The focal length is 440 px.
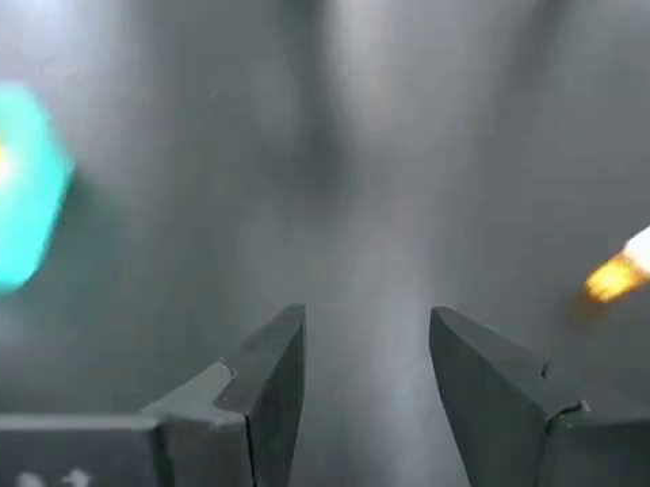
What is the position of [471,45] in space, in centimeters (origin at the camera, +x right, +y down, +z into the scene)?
(13.6, -18.4, 40.4)

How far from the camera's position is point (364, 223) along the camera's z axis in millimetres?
335

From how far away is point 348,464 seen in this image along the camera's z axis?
0.27 meters

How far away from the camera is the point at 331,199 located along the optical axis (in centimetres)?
34.5

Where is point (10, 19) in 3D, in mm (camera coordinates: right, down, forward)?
(-321, -228, 447)

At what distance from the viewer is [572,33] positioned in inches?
15.93

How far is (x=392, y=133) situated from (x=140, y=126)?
21.8 cm

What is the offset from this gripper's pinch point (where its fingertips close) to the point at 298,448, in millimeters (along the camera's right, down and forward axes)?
(-28, 109, 164)

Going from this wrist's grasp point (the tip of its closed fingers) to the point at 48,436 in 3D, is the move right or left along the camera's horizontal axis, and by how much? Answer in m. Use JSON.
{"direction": "left", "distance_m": 0.034}

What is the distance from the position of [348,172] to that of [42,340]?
25.7cm

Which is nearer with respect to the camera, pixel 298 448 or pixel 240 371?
pixel 240 371

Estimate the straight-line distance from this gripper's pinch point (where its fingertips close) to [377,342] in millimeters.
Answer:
196

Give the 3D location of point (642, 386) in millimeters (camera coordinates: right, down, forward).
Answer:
(206, 93, 278)

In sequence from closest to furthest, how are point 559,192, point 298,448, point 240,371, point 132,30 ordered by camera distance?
point 240,371 < point 298,448 < point 559,192 < point 132,30

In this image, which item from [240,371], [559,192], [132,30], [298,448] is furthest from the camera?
[132,30]

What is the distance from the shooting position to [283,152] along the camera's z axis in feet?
1.20

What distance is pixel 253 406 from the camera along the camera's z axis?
2.37 inches

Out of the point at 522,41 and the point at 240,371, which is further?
the point at 522,41

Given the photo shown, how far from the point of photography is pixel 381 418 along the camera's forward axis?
0.28 m

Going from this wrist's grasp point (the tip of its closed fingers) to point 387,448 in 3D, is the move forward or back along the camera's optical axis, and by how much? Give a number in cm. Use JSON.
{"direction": "forward", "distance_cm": 16.2}

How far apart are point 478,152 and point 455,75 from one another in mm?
84

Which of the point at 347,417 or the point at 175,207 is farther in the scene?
the point at 175,207

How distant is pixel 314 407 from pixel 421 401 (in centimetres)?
6.9

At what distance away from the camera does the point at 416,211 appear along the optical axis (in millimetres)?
336

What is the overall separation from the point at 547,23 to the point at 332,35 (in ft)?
0.67

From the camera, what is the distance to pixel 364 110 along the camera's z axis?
37.9 centimetres

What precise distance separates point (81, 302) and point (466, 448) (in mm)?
315
